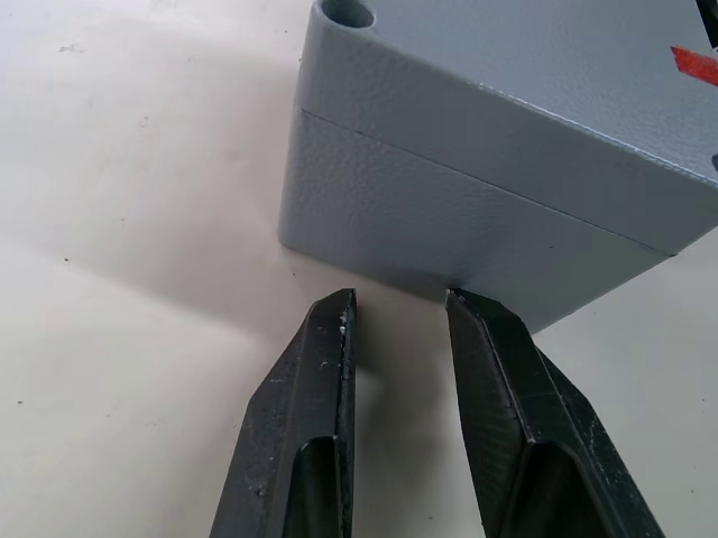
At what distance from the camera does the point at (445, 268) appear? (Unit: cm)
around 9.1 cm

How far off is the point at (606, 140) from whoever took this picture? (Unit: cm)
around 6.0 cm

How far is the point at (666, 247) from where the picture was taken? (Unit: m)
around 0.072 m

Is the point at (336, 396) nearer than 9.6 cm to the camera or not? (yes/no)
yes

